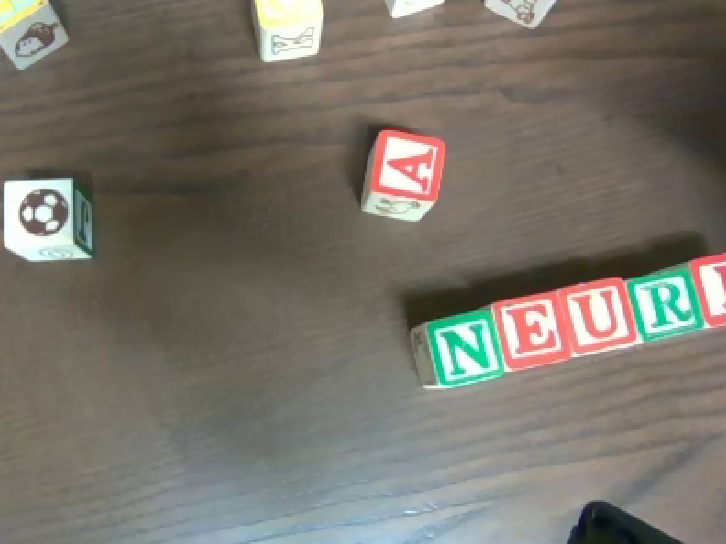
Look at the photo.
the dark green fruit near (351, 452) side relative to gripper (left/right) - Not in frame
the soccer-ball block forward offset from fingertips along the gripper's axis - 0.177 m
